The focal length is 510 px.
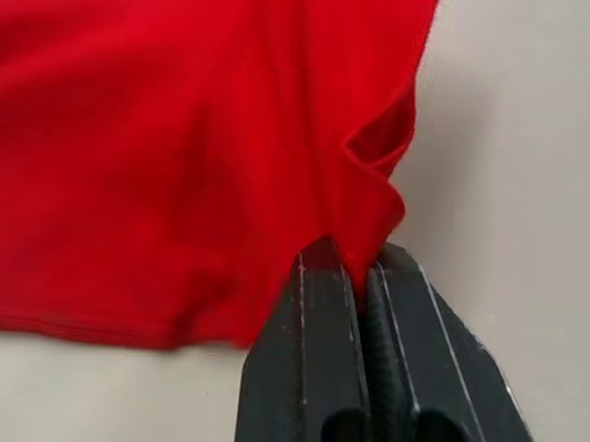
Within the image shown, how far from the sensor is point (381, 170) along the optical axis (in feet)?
0.272

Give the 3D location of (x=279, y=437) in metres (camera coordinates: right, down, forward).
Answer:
(-0.002, 0.024, 0.056)

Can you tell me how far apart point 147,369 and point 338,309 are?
86 millimetres

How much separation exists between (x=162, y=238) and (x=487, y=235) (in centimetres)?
9.1

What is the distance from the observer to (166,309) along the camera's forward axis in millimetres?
141

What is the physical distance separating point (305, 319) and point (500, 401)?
0.025m

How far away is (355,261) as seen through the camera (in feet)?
0.253

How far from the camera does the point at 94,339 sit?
14.8 centimetres

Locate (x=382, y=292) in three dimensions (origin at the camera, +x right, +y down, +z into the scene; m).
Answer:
(0.012, 0.010, 0.070)

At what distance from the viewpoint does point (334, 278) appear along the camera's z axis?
0.238ft

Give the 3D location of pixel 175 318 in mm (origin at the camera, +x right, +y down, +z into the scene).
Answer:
(-33, 27, 140)

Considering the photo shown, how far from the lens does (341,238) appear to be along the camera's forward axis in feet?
0.268

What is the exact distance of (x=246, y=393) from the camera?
0.201 ft

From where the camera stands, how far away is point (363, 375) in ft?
0.202

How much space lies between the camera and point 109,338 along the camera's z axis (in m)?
0.146

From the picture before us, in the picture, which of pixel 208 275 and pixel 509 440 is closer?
pixel 509 440

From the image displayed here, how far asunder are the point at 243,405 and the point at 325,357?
0.037 feet
